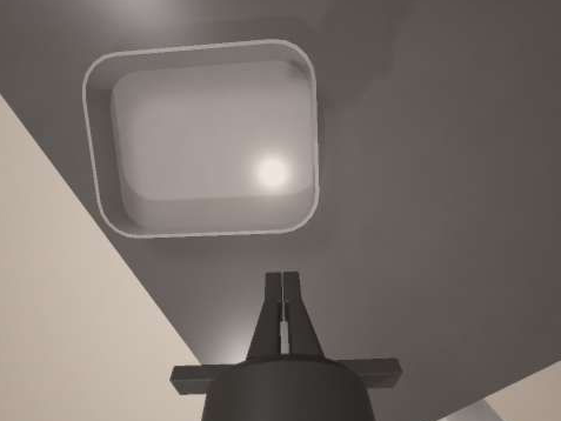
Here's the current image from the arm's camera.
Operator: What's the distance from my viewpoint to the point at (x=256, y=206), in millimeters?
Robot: 274mm.
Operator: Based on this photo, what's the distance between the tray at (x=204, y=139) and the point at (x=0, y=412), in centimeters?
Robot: 215.2cm.
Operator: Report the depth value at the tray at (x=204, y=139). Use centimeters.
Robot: 26.8cm.
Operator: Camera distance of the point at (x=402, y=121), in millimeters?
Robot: 259mm.
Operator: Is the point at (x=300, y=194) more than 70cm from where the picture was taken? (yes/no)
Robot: No.
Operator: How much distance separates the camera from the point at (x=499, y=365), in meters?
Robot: 0.288m.
